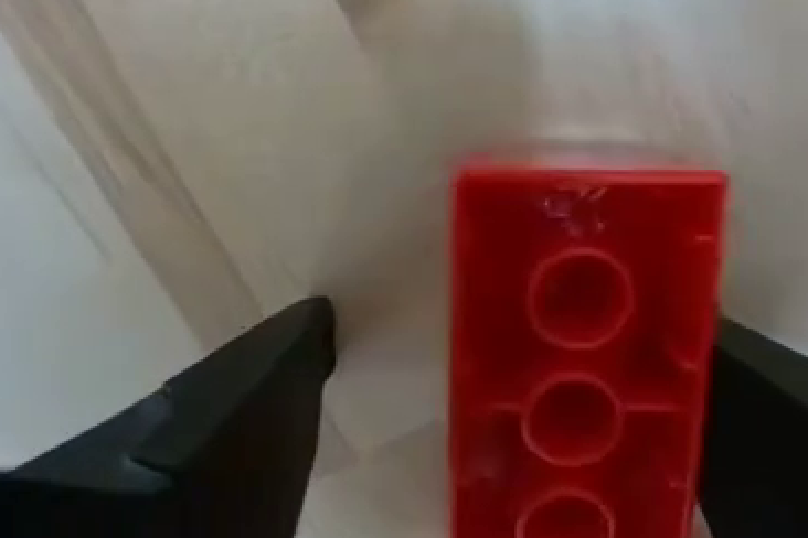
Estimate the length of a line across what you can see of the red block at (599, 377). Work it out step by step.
True size: about 2.9 cm
Edges: (450, 376), (704, 379)
Apparent size = sqrt((704 - 450)^2 + (379 - 376)^2) = 254 px
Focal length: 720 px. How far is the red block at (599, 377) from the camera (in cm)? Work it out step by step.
Distance = focal length * true size / apparent size = 720 * 2.9 / 254 = 8.2 cm
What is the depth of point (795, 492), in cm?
7.1
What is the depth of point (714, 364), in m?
0.086
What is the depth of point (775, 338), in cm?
10.7
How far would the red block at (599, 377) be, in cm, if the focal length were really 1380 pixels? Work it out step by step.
Distance = focal length * true size / apparent size = 1380 * 2.9 / 254 = 15.8 cm
